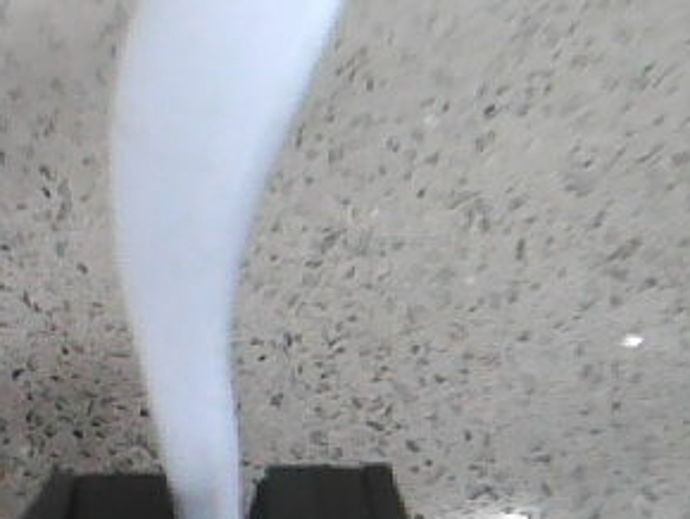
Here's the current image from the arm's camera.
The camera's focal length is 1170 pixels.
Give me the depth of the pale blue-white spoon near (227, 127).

I'd say 0.100 m.

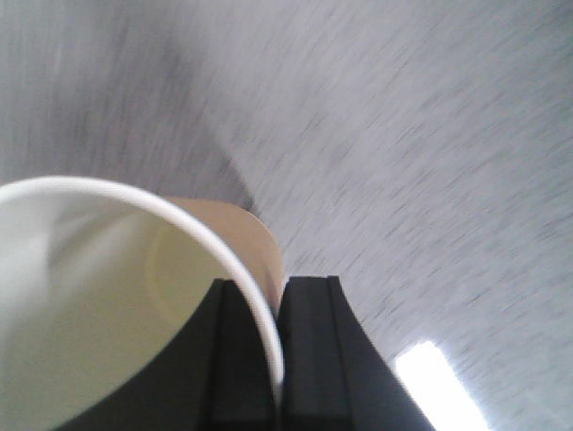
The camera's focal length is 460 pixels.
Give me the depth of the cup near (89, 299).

I'd say 0.154 m.

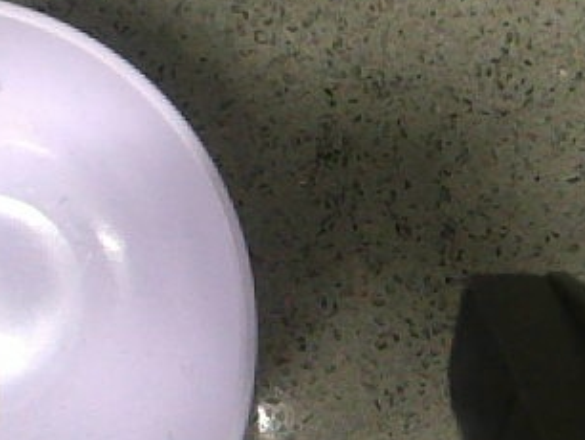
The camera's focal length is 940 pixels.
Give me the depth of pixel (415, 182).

I'd say 0.254 m.

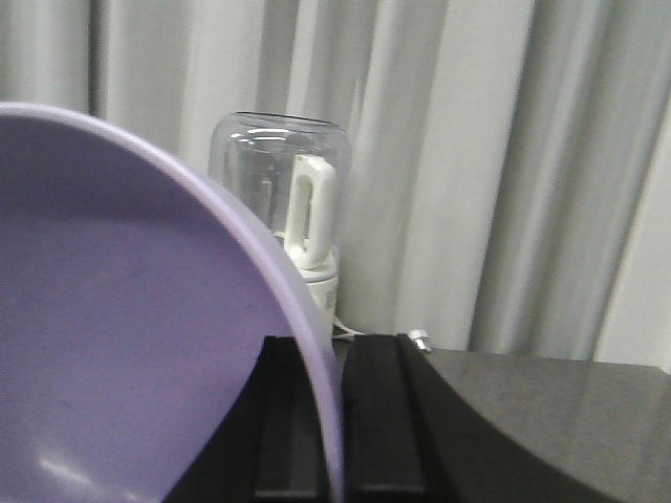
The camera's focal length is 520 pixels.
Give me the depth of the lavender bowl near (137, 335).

I'd say 0.161 m.

